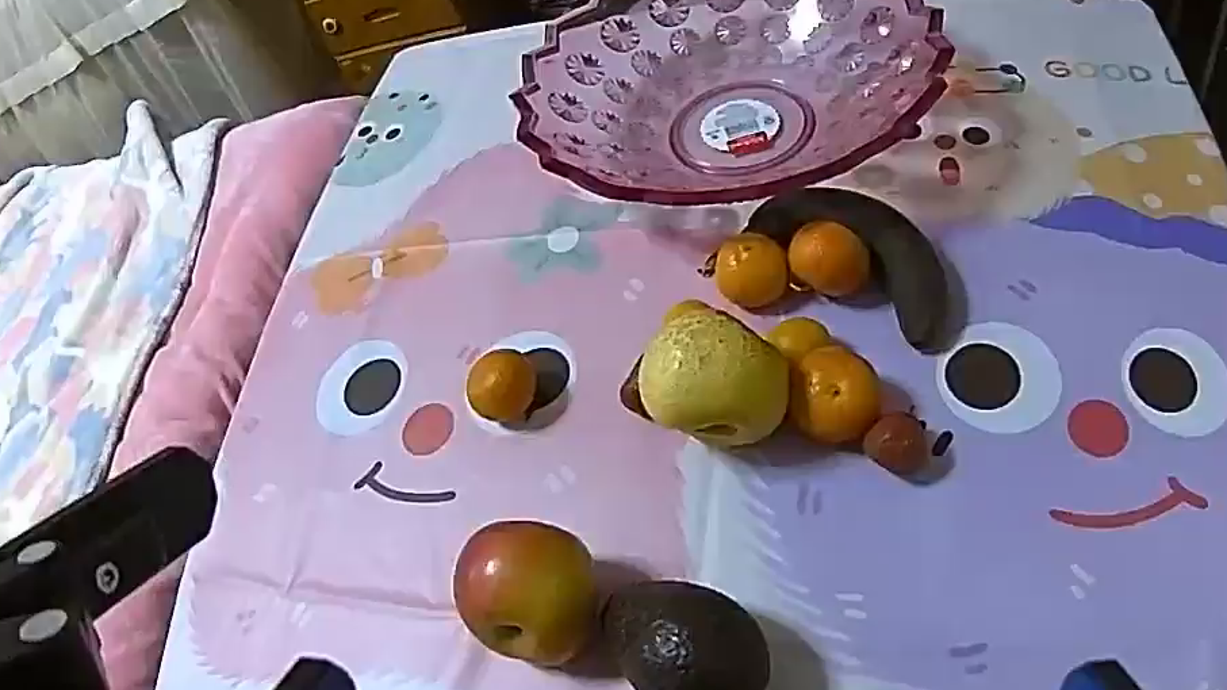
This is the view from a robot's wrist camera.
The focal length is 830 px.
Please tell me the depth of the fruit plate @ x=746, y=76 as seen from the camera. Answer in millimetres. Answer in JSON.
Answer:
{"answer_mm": 564}
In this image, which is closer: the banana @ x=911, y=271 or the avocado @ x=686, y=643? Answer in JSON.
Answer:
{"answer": "avocado"}
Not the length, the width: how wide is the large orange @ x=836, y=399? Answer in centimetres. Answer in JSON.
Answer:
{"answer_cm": 4.4}
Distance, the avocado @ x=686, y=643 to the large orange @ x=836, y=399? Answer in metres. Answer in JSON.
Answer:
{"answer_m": 0.135}
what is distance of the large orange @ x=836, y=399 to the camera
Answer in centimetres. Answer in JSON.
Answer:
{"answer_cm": 38.8}
